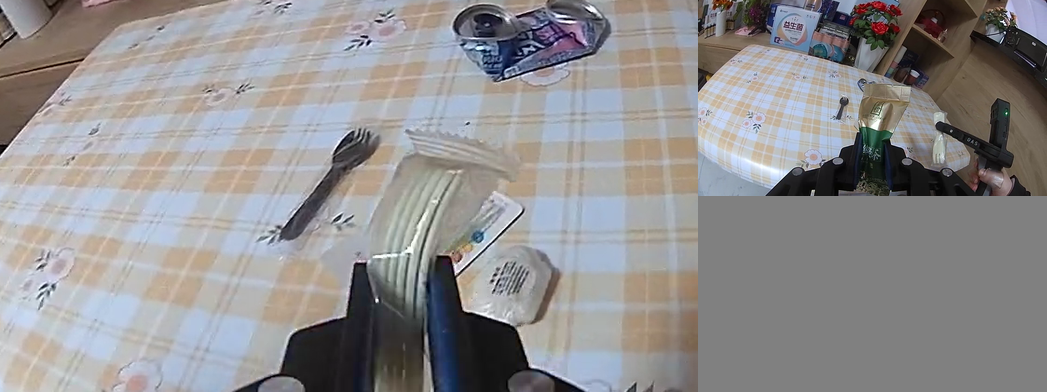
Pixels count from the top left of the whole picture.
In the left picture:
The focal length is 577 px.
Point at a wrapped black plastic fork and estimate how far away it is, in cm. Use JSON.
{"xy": [318, 200], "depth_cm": 39.8}
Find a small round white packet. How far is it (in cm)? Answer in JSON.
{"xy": [513, 280], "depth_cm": 29.0}
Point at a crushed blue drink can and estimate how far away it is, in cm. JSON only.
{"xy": [530, 35], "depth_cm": 46.0}
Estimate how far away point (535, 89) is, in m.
0.424
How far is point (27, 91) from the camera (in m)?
1.081
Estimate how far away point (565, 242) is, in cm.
31.6
